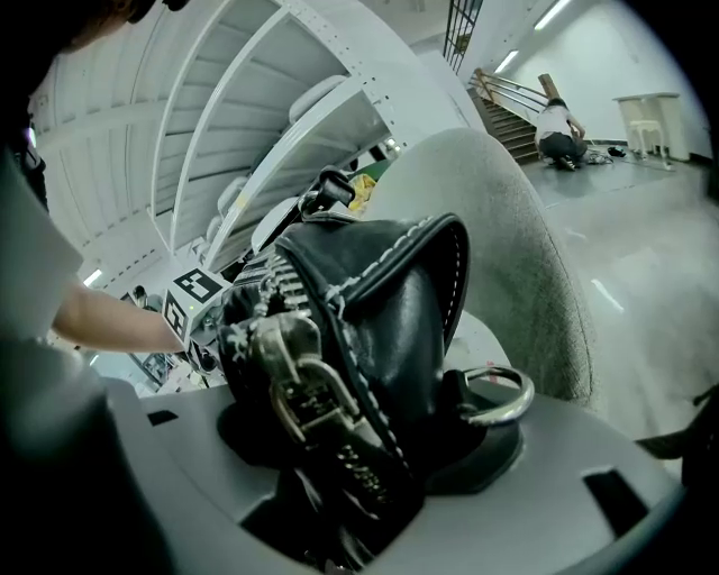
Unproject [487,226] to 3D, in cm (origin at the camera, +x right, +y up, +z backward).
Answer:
(12.5, 6.0, -13.9)

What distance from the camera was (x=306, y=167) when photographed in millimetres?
655

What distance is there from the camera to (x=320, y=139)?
0.446 m

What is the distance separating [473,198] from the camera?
148 millimetres

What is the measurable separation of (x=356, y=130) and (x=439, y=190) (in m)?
0.616

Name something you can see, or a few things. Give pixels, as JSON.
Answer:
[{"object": "person", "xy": [555, 129]}, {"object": "buckle", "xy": [299, 389]}, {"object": "metal ring", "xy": [499, 393]}]

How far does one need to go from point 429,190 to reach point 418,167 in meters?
0.043

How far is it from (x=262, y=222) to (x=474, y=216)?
62.7 centimetres

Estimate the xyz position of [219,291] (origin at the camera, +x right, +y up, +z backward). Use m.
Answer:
(-0.191, -0.006, -0.191)

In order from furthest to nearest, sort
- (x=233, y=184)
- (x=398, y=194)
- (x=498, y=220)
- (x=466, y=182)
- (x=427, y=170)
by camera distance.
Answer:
(x=233, y=184), (x=398, y=194), (x=427, y=170), (x=466, y=182), (x=498, y=220)

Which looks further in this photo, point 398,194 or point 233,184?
point 233,184

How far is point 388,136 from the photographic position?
2.396 feet

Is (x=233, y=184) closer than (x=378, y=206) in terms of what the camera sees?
No

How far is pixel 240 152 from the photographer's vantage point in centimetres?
75.1

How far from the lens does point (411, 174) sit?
23.0 centimetres

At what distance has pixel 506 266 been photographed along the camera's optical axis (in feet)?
0.411

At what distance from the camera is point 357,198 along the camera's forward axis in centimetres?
54.8

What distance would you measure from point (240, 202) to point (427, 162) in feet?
2.240
